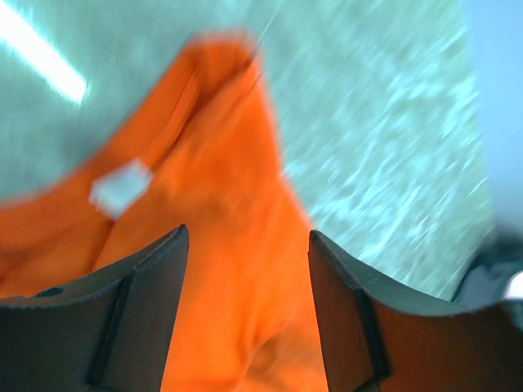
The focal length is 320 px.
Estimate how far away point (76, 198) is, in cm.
18.0
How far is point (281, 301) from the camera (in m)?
0.31
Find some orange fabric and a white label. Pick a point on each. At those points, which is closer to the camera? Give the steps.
Orange fabric: at (202, 128), depth ≈ 20.9 cm
White label: at (115, 191), depth ≈ 18.4 cm
Comparison: 18.4 < 20.9
Answer: white label
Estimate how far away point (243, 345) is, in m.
0.29
